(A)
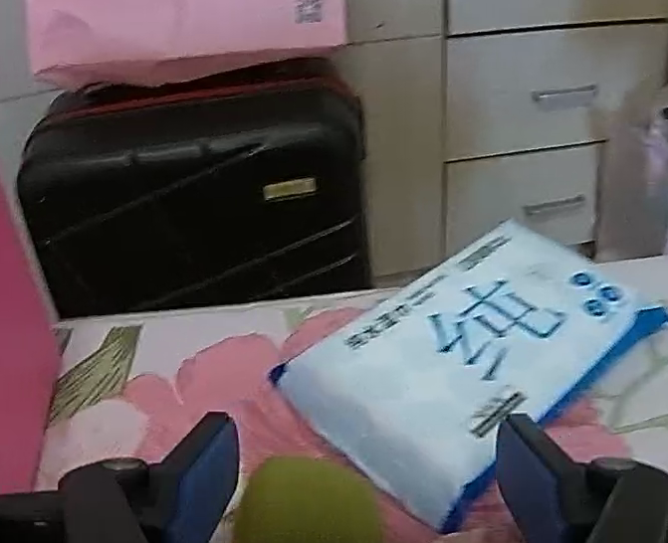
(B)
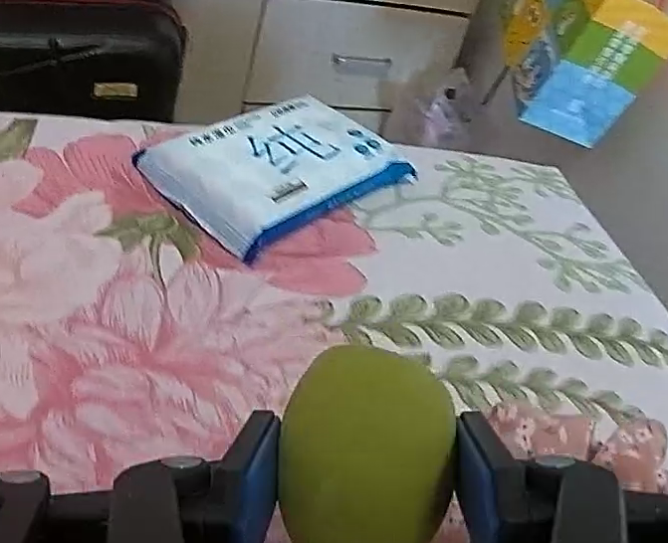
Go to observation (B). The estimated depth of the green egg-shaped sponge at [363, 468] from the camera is 13.3 centimetres.
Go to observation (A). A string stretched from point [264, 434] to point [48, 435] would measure 7.6 centimetres.
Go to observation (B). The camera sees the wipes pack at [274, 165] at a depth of 34.9 centimetres.
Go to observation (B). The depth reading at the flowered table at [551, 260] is 38.4 centimetres.
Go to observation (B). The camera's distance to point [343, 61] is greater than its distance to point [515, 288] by 76.8 centimetres.
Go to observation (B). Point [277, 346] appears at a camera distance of 28.4 centimetres.
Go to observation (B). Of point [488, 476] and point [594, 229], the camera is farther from point [594, 229].
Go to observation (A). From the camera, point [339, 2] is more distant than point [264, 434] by 43.8 centimetres.
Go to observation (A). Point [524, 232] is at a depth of 28.6 centimetres.
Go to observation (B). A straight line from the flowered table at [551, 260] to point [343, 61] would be 81.1 centimetres long.
